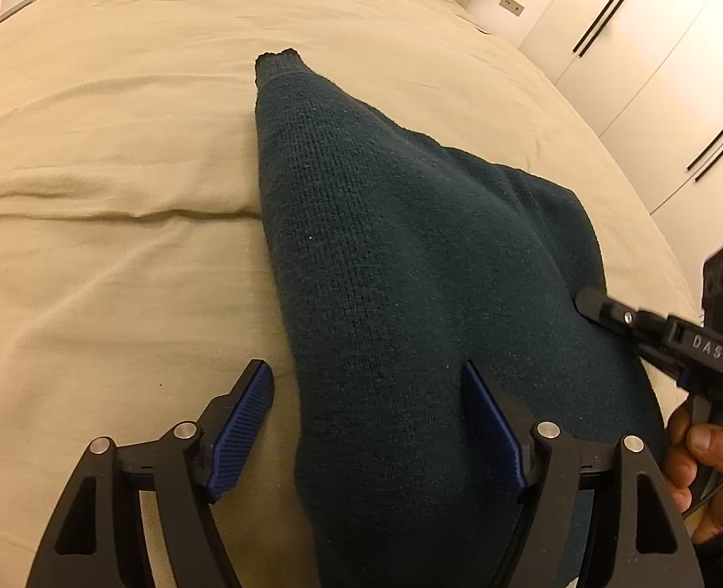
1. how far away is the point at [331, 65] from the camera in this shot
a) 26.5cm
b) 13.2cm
a
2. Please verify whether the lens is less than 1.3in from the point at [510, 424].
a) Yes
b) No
b
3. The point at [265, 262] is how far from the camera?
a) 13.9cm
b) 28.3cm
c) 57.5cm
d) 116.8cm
a
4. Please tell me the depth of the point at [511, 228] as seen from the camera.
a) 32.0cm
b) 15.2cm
b
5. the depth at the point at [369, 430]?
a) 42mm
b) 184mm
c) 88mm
c
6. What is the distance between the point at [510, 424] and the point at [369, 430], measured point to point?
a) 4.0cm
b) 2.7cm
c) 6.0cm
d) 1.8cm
a
